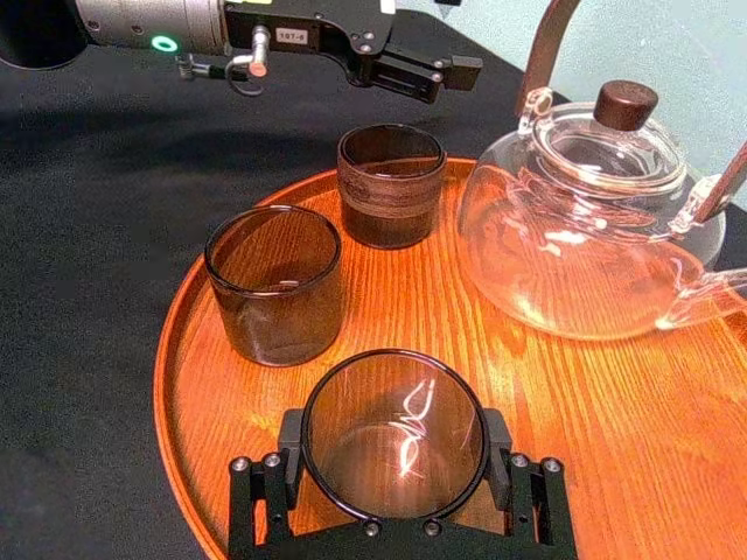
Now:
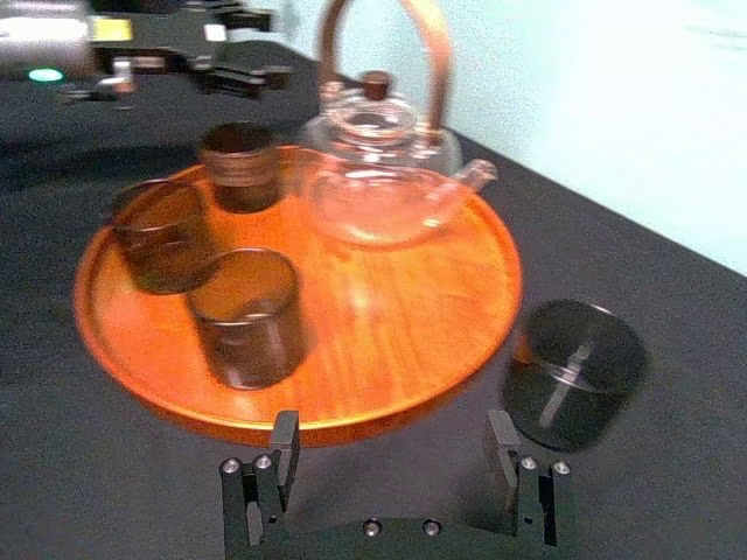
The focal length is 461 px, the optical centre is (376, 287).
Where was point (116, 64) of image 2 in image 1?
[255, 37]
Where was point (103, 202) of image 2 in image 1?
[210, 204]
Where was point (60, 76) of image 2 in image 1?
[182, 45]
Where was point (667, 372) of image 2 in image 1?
out of view
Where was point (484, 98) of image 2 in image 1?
[724, 120]
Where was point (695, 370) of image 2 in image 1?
out of view
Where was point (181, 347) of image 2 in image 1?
hidden
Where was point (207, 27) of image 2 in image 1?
out of view
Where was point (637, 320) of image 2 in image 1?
out of view
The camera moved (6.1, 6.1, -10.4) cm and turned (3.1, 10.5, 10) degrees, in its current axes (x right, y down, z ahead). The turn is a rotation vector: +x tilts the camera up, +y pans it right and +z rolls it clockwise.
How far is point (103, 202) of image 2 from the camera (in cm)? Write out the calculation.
Match in image 1: (210, 204)
Lens distortion: small
Without the rotation = (210, 204) rotated by (-3.1, -10.5, -10) degrees = (97, 263)
Parallax in y = 263 - 202 = 61 px
Pixels from centre = 263 - 287 = -24 px
Depth = (focal length × move down - pixels from centre × move ahead) / parallax = (461 × 6.1 - (-24) × (-10.4)) / 61 = (2812.1 - 249.6) / 61 = 2562.5 / 61 = 42.0 cm
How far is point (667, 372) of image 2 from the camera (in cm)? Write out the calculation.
Match in image 1: out of view, so can't triangulate
Depth by eye ≈ 29.9 cm
